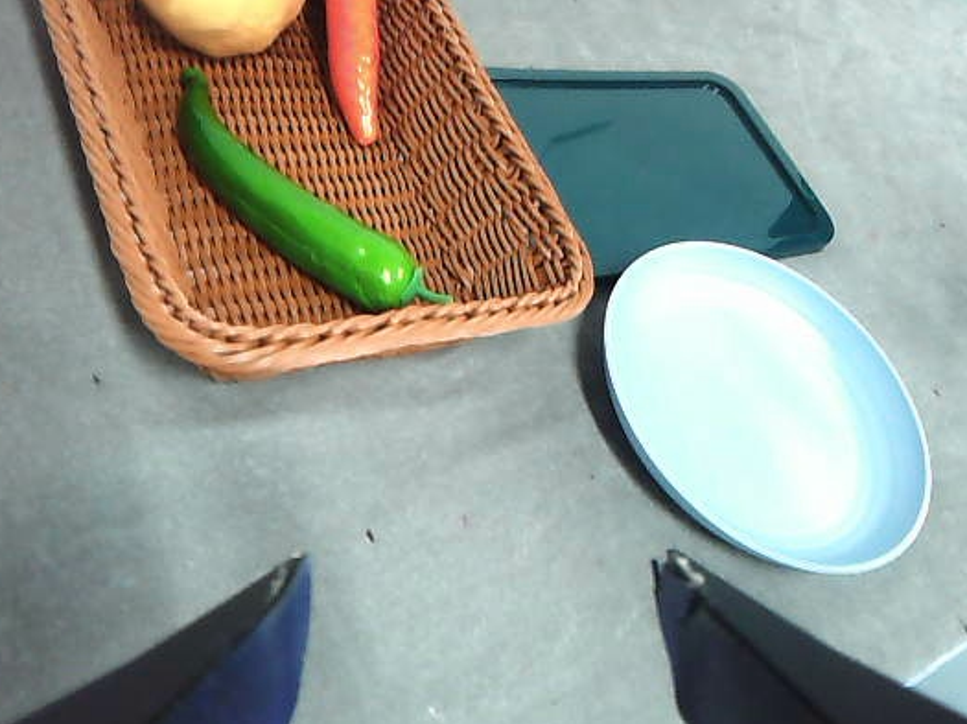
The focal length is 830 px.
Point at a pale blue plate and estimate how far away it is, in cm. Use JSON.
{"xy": [770, 415], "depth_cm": 46.6}
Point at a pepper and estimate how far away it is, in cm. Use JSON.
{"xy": [349, 255], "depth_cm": 35.7}
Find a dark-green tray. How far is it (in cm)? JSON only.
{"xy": [654, 161], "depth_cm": 54.7}
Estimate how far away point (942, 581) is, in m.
0.45
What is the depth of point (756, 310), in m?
0.51
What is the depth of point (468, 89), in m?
0.42
